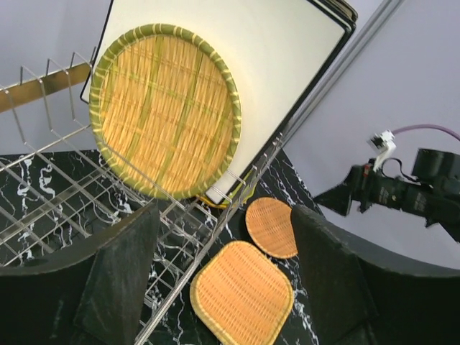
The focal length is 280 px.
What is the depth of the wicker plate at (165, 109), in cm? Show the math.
True span ≈ 17.3 cm
Edge pixels: (165, 24), (165, 197)
Span in the image = 197 - 24 = 173 px
Distance = focal length × true span / span in the image = 280 × 17.3 / 173 = 28.0 cm
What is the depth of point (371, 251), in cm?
8.4
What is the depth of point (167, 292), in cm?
56.6
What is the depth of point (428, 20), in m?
0.631
